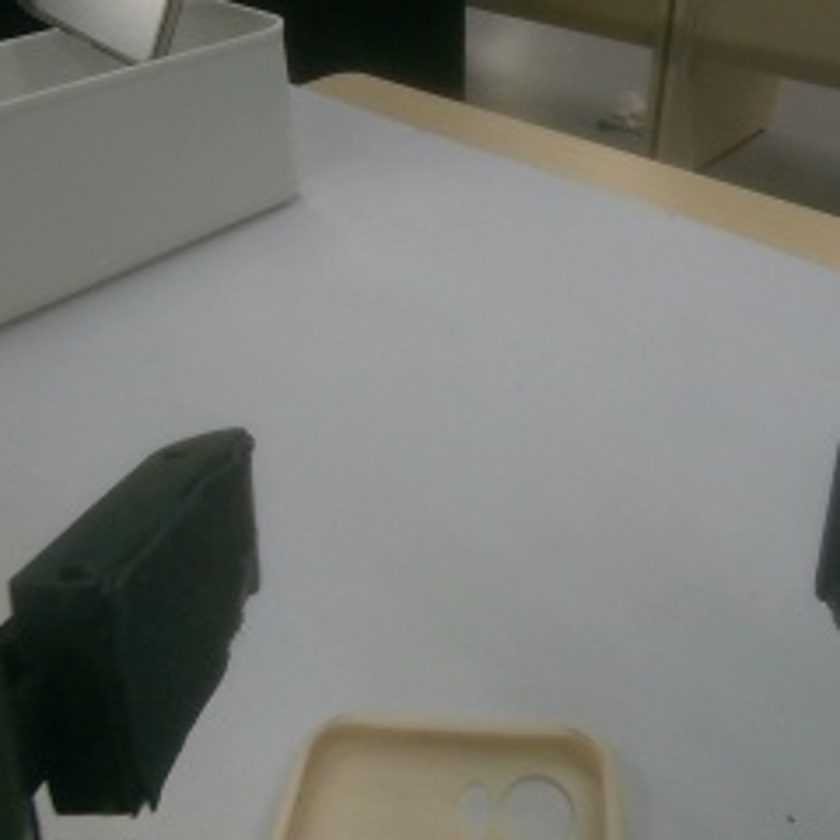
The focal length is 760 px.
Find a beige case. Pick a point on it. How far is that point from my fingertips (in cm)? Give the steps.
Where the fingertips would meet: at (527, 464), depth ≈ 11.2 cm
Beige case: at (421, 778), depth ≈ 19.5 cm
Ahead = object depth - fingertip depth = 19.5 - 11.2 = 8.3 cm
Right of the fingertips ≈ -2.1 cm
Down from the fingertips ≈ 8.6 cm
Distance = sqrt(ahead^2 + right^2 + down^2) = sqrt(8.3^2 + (-2.1)^2 + 8.6^2) = 12.1 cm
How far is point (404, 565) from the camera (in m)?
0.249
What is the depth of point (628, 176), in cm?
50.8
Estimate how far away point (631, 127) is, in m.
2.237
